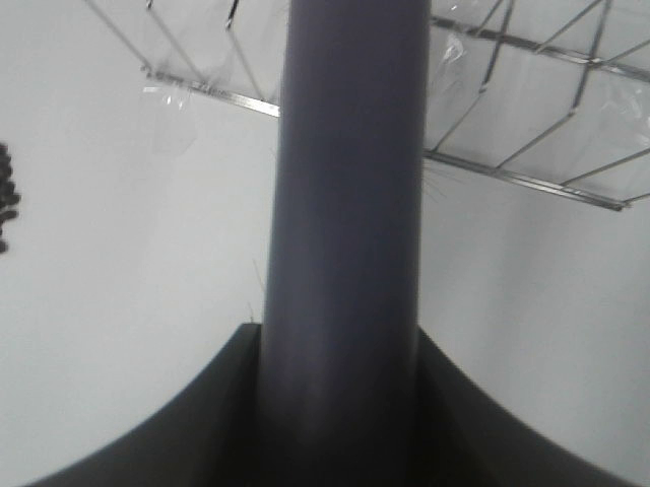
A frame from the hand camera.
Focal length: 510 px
Operator: Let me know the depth of the spot at pixel (101, 305). Measure in millimetres. Leave out the unit.
Robot: 312
Operator: Out of the spot at pixel (632, 268) and the spot at pixel (323, 248), which is closer in?
Robot: spot at pixel (323, 248)
Operator: Roughly how far is the spot at pixel (547, 28) from the spot at pixel (279, 73) in the actual scene in millimetres? Leave out the unit.
Robot: 161
Operator: What's the distance to the spot at pixel (547, 28) from the camera position in millimetres? Leave out the unit.
Robot: 302
